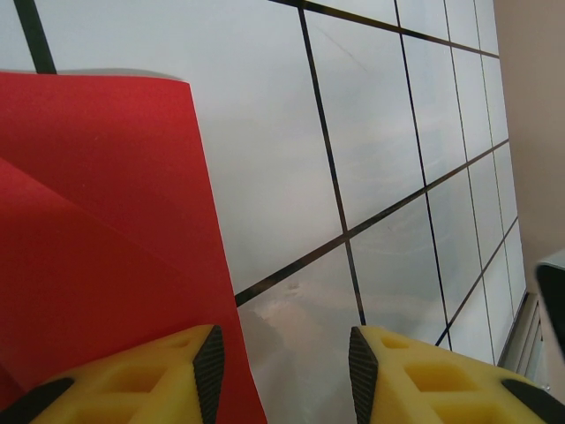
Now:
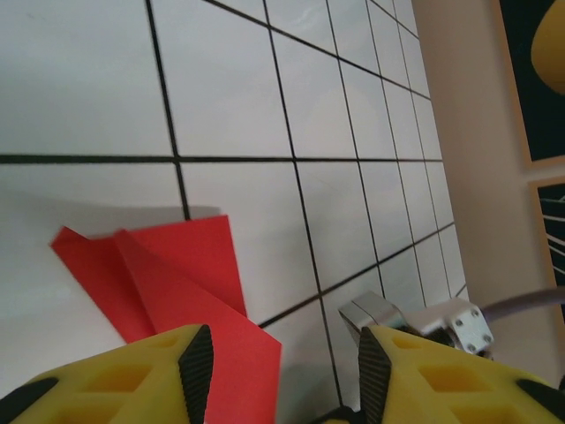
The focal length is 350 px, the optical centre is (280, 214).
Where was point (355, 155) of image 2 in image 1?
[396, 23]
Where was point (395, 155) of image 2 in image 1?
[448, 36]
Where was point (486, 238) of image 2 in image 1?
[546, 160]
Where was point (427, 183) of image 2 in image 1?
[483, 85]
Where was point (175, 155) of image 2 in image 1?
out of view
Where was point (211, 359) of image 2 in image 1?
on the gripper
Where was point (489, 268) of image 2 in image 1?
[546, 198]
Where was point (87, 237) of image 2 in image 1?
out of view
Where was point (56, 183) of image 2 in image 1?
out of view
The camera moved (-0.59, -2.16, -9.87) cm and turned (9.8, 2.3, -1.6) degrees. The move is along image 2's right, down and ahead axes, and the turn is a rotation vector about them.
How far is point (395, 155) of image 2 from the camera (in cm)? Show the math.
In image 1: (448, 36)
Lens distortion: small
Corrected for the turn = (448, 36) rotated by (-9.8, -2.3, 1.6) degrees = (424, 112)
Parallax in y = 112 − 155 = -43 px
Pixels from centre = 112 − 214 = -102 px
Depth = (focal length × move down − pixels from centre × move ahead) ÷ parallax = (350 × (-2.16) − (-102) × (-9.87)) ÷ (-43) = (-756 − 1006.74) ÷ (-43) = -1762.74 ÷ (-43) = 41.0 cm
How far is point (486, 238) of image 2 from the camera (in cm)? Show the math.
In image 1: (546, 160)
Lens distortion: small
Corrected for the turn = (546, 160) rotated by (-9.8, -2.3, 1.6) degrees = (523, 228)
Parallax in x = 523 − 486 = 37 px
Pixels from centre = 523 − 280 = 243 px
Depth = (focal length × move right − pixels from centre × move ahead) ÷ parallax = (350 × (-0.59) − 243 × (-9.87)) ÷ 37 = (-206.5 − (-2398.41)) ÷ 37 = 2191.91 ÷ 37 = 59.2 cm
